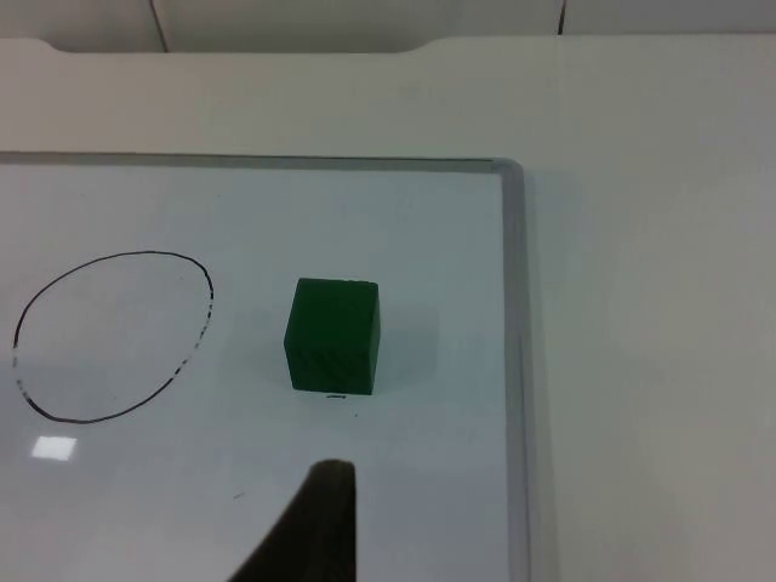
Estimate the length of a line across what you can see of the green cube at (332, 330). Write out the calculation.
True span ≈ 6.7 cm
Edges: (327, 392), (336, 281)
Span in the image = √((336 − 327)² + (392 − 281)²) = 111 px
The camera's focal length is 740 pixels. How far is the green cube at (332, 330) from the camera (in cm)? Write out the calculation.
Distance from the camera = focal length × true span ÷ span in the image = 740 × 6.7 ÷ 111 = 44.7 cm
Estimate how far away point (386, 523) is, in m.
0.392
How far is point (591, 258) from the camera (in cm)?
51.3
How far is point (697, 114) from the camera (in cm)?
61.3
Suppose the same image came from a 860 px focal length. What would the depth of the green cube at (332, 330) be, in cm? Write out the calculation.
Distance from the camera = focal length × true span ÷ span in the image = 860 × 6.7 ÷ 111 = 51.9 cm
